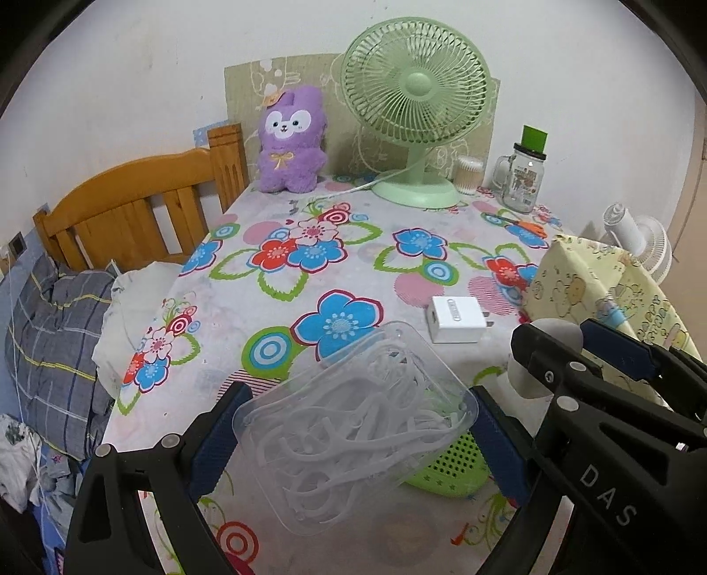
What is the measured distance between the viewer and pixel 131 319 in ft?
1.036

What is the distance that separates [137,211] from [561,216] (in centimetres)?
120.4

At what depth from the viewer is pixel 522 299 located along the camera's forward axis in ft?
0.905

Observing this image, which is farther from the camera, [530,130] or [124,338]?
[530,130]

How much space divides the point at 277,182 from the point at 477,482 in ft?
1.720

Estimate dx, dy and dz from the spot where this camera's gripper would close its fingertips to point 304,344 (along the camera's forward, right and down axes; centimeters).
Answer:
(9.7, -4.4, -0.4)

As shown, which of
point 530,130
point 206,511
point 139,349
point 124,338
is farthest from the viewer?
point 530,130

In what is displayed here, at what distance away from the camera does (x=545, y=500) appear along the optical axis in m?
0.043

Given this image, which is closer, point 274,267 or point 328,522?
point 328,522

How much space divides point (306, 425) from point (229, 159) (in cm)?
57.0

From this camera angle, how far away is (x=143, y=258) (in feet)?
2.024

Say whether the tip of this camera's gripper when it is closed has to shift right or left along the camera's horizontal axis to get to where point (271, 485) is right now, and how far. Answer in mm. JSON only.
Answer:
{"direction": "left", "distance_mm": 32}

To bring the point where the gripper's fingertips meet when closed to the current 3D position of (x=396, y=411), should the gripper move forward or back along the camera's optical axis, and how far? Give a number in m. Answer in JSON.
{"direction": "back", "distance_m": 0.030}

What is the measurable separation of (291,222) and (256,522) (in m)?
0.371

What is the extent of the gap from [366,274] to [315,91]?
405 mm

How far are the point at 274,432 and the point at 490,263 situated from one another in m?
0.328

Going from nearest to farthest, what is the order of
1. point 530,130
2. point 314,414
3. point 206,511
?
point 314,414, point 206,511, point 530,130

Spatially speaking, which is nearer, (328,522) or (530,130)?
(328,522)

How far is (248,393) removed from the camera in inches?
4.15

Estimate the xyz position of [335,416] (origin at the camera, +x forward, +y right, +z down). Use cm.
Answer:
(9.9, -0.8, 4.1)

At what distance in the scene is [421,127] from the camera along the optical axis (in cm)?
31.4

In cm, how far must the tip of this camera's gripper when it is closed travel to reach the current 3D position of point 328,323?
12.0

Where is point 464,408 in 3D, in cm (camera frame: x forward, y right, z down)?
(10.0, 4.4, 4.1)

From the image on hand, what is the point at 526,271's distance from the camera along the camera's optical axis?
1.041 feet

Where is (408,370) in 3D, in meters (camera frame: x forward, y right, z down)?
(0.109, 0.021, 0.025)

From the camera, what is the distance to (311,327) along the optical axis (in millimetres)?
243

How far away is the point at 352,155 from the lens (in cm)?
52.4
